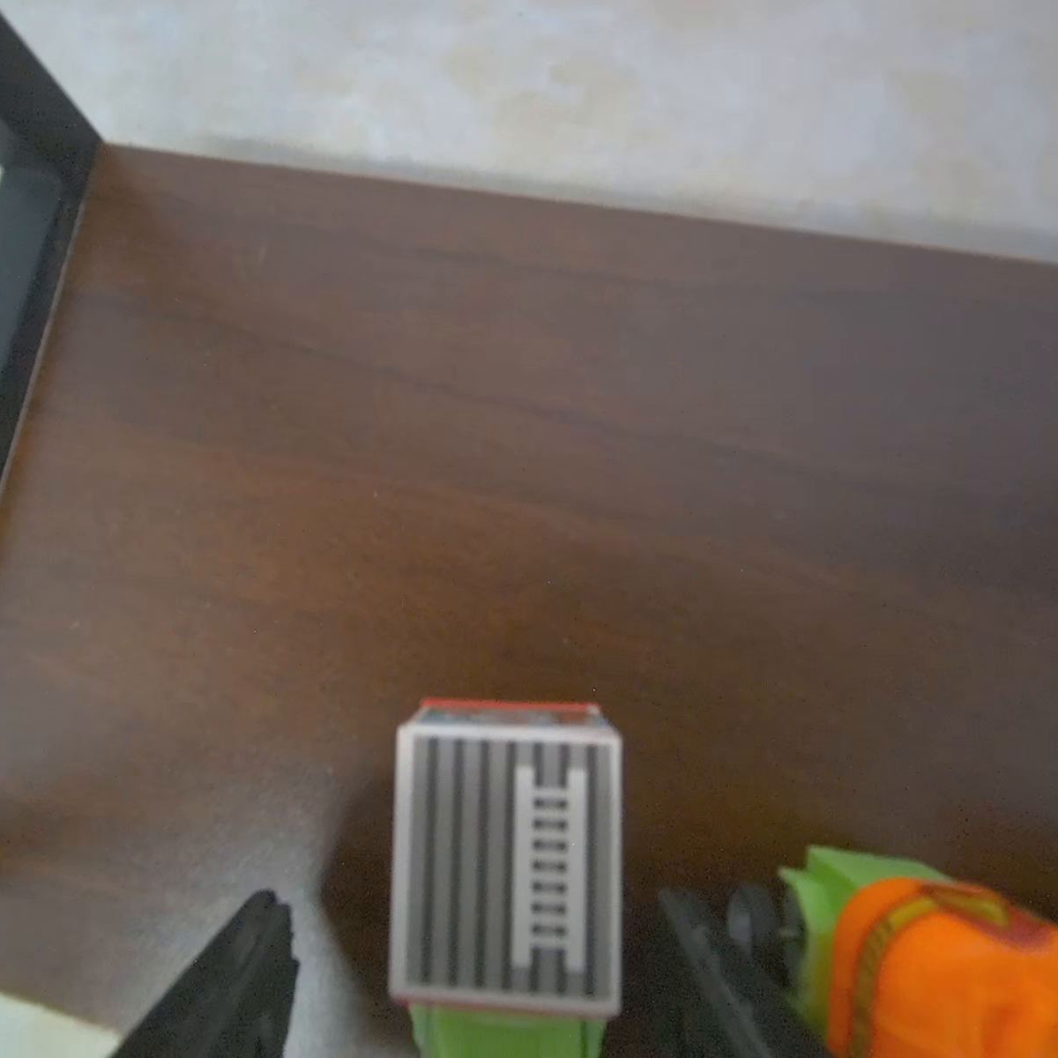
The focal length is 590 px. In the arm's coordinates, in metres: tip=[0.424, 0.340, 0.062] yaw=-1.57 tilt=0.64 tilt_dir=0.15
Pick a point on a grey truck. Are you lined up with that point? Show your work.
Grey truck: pixel (505, 861)
Going straight down, the gripper lands at: (506, 893)
Offset right in the image ≈ 0.002 m
Offset up in the image ≈ 0.013 m
Image right, in the arm's axes = (cos(yaw), sin(yaw)) = (cos(-1.57), sin(-1.57)) = (0.001, -1.000)
Image up, in the arm's axes = (-sin(yaw), cos(yaw)) = (1.000, 0.001)
Move = offset right × image right + offset up × image up = 0.002 × (0.001, -1.000) + 0.013 × (1.000, 0.001) = (0.013, -0.002) m
New position = tip + move = (0.424, 0.340) + (0.013, -0.002) = (0.437, 0.338) m
Length of the move = √(0.013² + (-0.002)²) = 0.013 m
Lined up (within 0.02 m)? 0.013 < 0.02, so yes
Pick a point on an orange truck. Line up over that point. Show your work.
Orange truck: pixel (968, 963)
Going straight down, the gripper lands at: (506, 893)
Offset right in the image ≈ 0.052 m
Offset up in the image ≈ 0.004 m
Image right, in the arm's axes = (cos(yaw), sin(yaw)) = (cos(-1.57), sin(-1.57)) = (0.001, -1.000)
Image up, in the arm's axes = (-sin(yaw), cos(yaw)) = (1.000, 0.001)
Move = offset right × image right + offset up × image up = 0.052 × (0.001, -1.000) + 0.004 × (1.000, 0.001) = (0.004, -0.052) m
New position = tip + move = (0.424, 0.340) + (0.004, -0.052) = (0.428, 0.288) m
Length of the move = √(0.004² + (-0.052)²) = 0.052 m
Lined up already (within 0.02 m)? 0.052 ≥ 0.02, so no
